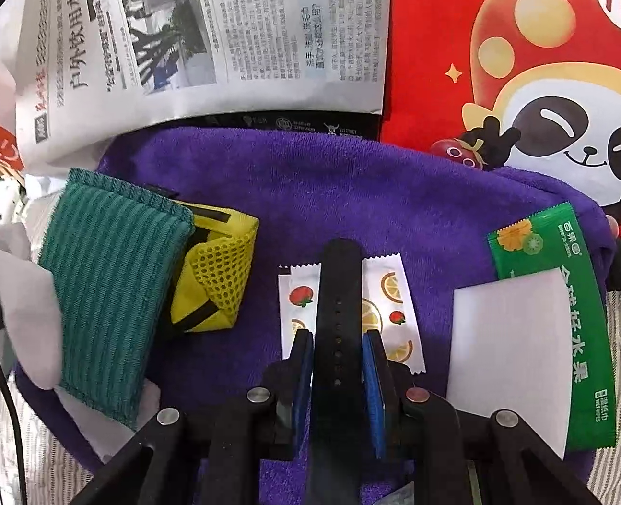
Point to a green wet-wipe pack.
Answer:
(592, 353)

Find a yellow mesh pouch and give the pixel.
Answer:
(216, 282)

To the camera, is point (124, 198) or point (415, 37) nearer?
point (415, 37)

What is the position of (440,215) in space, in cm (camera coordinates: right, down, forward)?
(7.1, -2.1, 15.1)

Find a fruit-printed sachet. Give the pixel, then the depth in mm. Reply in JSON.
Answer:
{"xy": [391, 306], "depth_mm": 136}

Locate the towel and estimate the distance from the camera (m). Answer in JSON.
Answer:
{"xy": [331, 186], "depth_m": 0.162}

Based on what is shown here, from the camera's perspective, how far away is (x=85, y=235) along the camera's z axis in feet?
0.387

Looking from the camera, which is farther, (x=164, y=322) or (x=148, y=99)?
(x=148, y=99)

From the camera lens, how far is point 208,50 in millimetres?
129

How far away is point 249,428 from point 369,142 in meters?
0.139

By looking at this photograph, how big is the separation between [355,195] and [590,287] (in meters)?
0.135

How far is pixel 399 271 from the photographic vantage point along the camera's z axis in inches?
5.70

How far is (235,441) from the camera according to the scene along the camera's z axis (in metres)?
0.059

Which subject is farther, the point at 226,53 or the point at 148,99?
the point at 148,99

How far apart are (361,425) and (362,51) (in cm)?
16.7

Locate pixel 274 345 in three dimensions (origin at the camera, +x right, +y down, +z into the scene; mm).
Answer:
(-18, 45, 137)

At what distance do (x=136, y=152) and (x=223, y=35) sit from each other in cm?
11.2

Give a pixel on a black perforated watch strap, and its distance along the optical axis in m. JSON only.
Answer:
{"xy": [338, 302], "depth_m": 0.135}

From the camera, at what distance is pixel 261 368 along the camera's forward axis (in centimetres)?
13.3

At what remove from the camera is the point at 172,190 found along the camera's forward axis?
0.190 metres

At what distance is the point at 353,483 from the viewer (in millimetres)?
87

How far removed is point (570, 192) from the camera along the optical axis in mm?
110
